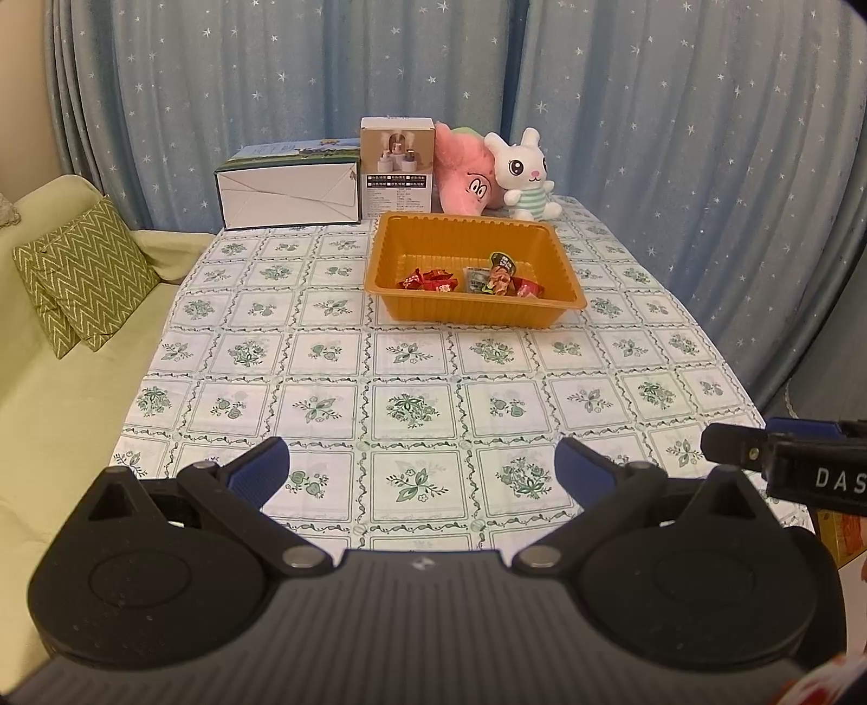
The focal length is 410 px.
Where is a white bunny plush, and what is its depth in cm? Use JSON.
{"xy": [519, 165], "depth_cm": 67.0}
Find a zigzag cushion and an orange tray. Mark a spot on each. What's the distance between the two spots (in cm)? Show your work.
Zigzag cushion: pixel (91, 270), depth ≈ 88.0 cm
Orange tray: pixel (426, 241), depth ≈ 61.8 cm
Gap in the image plane ≈ 97.9 cm
Depth gap = 88.0 - 61.8 = 26.2 cm
Total distance = sqrt(gap in the image plane^2 + depth gap^2) = sqrt(97.9^2 + 26.2^2) = 101.3 cm
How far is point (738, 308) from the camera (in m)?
1.020
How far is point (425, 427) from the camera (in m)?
0.398
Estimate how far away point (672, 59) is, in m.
0.641
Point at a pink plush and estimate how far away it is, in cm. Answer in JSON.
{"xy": [467, 187], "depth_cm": 70.8}
